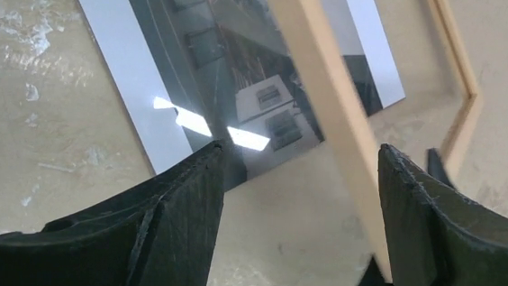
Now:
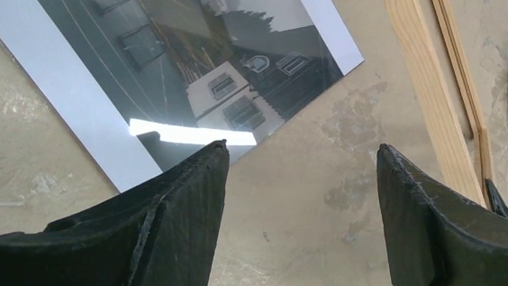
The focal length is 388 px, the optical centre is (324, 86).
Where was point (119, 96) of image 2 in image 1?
[175, 89]
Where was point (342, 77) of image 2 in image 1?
[382, 109]
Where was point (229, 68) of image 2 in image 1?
[278, 81]
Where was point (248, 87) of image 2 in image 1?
[292, 103]
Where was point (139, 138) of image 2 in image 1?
[184, 130]
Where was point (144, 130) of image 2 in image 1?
[190, 124]
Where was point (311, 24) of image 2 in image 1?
[362, 54]
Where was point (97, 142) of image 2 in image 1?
[148, 127]
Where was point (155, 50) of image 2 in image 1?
[215, 53]
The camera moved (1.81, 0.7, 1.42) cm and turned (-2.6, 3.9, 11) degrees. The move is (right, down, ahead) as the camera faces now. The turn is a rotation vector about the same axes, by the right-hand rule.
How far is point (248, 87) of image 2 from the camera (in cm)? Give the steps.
Match in image 1: (292, 103)
Lens distortion: small
Corrected for the turn = (292, 103) rotated by (2.6, -3.9, -11) degrees = (268, 94)
Shift in x = 268 - 248 = 20 px
Pixels from centre = 268 - 324 = -56 px
Depth = (focal length × move right - pixels from centre × move ahead) / shift = (388 × 1.81 - (-56) × 1.42) / 20 = (702.28 - (-79.52)) / 20 = 781.8 / 20 = 39.1 cm
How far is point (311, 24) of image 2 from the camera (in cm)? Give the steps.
Match in image 1: (362, 54)
Lens distortion: small
Corrected for the turn = (362, 54) rotated by (2.6, -3.9, -11) degrees = (327, 32)
Shift in x = 327 - 311 = 16 px
Pixels from centre = 327 - 324 = 3 px
Depth = (focal length × move right - pixels from centre × move ahead) / shift = (388 × 1.81 - 3 × 1.42) / 16 = (702.28 - 4.26) / 16 = 698.02 / 16 = 43.6 cm
